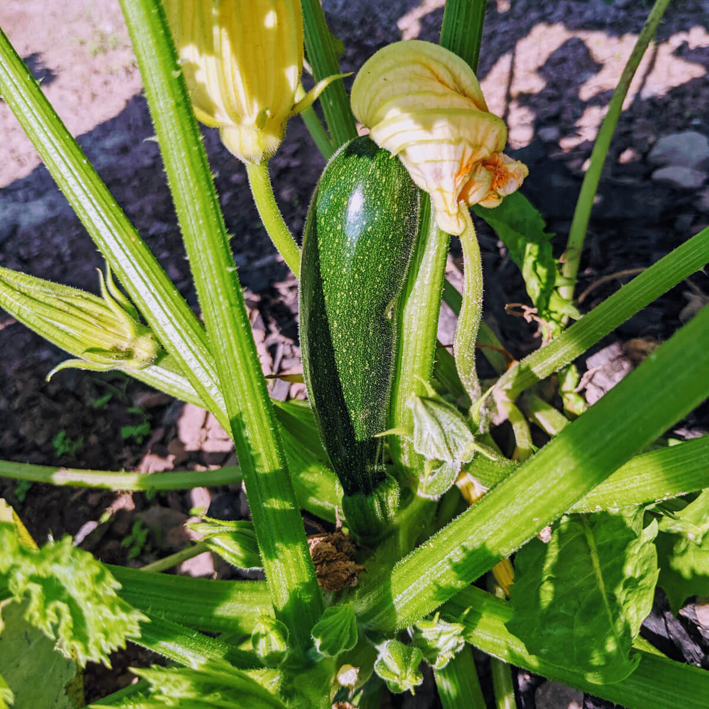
1. Compare the depth of the zucchini flower at x=436, y=127 and the small stone at x=605, y=371. Which is farther? Use a full sentence.
Between the zucchini flower at x=436, y=127 and the small stone at x=605, y=371, the one lying at greater depth is the small stone.
2. Compare the depth of the green stem at x=416, y=335 and the point at x=251, y=270. Which is farther? Use a full sentence.
Between the green stem at x=416, y=335 and the point at x=251, y=270, the one lying at greater depth is the point at x=251, y=270.
3. Compare the depth of the small developing zucchini at x=357, y=315 and the point at x=543, y=72. Which is farther? Use a full sentence.
Between the small developing zucchini at x=357, y=315 and the point at x=543, y=72, the one lying at greater depth is the point at x=543, y=72.
4. Compare the depth of the point at x=604, y=562 and the point at x=497, y=54. Which is farther? Use a full sentence.
Between the point at x=604, y=562 and the point at x=497, y=54, the one lying at greater depth is the point at x=497, y=54.
